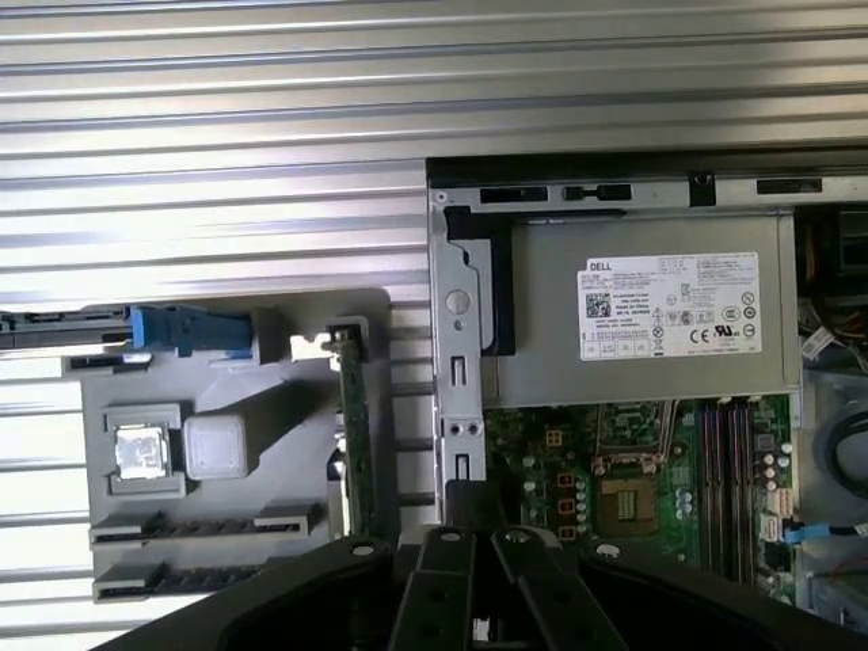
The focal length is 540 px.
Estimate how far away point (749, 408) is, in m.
0.363
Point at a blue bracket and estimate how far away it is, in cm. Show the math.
Pixel: (179, 328)
Edge pixels: (191, 308), (191, 351)
Size in pixels = 351 - 308 = 43 px
Physical size: about 2.1 cm
Depth = focal length * physical size / size in pixels = 540 * 2.1 / 43 = 26.4 cm
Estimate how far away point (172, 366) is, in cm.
36.9
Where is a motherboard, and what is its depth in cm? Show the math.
Pixel: (685, 480)
Edge pixels: (515, 506), (792, 498)
Size in pixels = sqrt((792 - 515)^2 + (506 - 498)^2) = 277 px
Physical size: about 18.7 cm
Depth = focal length * physical size / size in pixels = 540 * 18.7 / 277 = 36.5 cm
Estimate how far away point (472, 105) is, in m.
0.377
